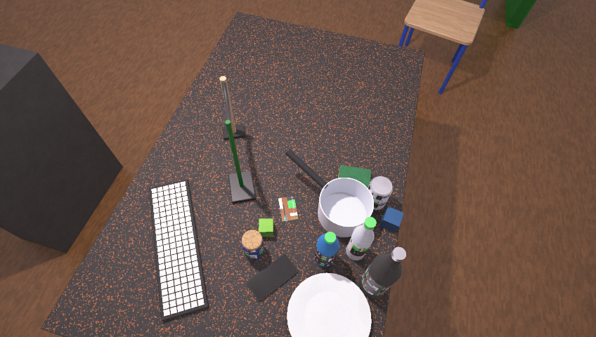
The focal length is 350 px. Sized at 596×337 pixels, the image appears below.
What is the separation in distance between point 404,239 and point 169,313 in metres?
1.366

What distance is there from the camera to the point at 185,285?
102.5cm

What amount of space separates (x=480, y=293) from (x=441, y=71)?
162.2 cm

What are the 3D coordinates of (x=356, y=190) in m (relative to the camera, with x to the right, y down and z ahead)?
(0.195, 0.074, 1.177)

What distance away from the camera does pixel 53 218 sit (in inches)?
67.29

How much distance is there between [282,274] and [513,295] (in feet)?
4.686

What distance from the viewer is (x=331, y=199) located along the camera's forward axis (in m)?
1.200

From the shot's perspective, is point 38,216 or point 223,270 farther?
point 38,216

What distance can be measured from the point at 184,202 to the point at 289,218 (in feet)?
1.144

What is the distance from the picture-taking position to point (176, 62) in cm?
264.1

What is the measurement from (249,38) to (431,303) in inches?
61.95

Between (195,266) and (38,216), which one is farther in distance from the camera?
(38,216)

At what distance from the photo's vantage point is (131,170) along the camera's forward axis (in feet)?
7.022

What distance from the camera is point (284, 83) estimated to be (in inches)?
58.33

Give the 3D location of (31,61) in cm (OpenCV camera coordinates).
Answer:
(-105.0, -42.3, 139.5)

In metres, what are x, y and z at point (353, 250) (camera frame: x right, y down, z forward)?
(0.164, 0.243, 1.039)

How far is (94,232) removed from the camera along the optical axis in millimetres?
1931

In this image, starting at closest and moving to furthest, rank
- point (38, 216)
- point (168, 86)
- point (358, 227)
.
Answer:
point (358, 227) < point (38, 216) < point (168, 86)

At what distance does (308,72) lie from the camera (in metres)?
1.519

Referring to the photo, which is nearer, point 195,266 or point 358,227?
point 358,227

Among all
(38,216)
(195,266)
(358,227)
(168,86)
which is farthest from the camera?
(168,86)

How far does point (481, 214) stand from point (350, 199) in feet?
4.091

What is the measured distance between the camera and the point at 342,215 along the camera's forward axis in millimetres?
1170
